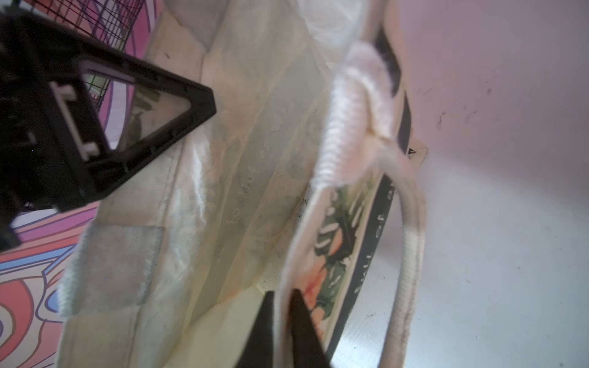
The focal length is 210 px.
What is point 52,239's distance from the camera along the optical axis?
36.1 centimetres

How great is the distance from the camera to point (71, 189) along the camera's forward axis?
0.082 meters

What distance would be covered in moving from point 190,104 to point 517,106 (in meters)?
0.320

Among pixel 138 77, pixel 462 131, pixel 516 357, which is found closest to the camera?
pixel 138 77

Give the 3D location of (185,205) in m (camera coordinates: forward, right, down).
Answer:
(0.138, -0.065, 0.014)

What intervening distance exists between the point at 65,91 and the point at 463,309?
1.085ft

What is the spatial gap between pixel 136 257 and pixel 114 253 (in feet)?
0.037

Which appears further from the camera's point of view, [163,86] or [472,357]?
[472,357]

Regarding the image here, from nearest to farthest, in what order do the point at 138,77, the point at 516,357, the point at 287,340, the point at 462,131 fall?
the point at 287,340 → the point at 138,77 → the point at 516,357 → the point at 462,131

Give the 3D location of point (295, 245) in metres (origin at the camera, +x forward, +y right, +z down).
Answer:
(0.081, 0.005, 0.023)

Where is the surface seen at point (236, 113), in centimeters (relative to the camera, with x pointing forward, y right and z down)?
(15.7, -3.5, -4.9)

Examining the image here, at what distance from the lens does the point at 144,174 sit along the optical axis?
11.9 cm

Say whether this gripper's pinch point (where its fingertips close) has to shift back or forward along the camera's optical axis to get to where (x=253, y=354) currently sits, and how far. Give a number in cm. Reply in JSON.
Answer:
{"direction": "back", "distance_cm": 3.5}

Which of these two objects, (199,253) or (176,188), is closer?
(176,188)

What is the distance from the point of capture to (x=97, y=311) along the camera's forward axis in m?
0.115

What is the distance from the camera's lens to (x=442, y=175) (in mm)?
242

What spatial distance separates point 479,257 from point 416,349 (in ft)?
0.366

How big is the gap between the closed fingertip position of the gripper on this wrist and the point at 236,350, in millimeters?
147

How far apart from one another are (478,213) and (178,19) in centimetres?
30.6

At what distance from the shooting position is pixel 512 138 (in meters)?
0.215

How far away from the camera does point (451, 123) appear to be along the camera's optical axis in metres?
0.249

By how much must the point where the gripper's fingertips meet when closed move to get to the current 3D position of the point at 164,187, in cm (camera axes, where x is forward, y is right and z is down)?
(3.3, -7.2, -4.8)

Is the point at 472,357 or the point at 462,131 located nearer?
the point at 472,357

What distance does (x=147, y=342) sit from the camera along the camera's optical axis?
0.463ft

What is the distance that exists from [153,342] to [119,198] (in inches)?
4.01

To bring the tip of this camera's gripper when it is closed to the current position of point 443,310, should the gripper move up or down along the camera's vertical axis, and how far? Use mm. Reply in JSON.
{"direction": "down", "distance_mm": 74}

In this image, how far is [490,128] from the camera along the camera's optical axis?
22.6cm
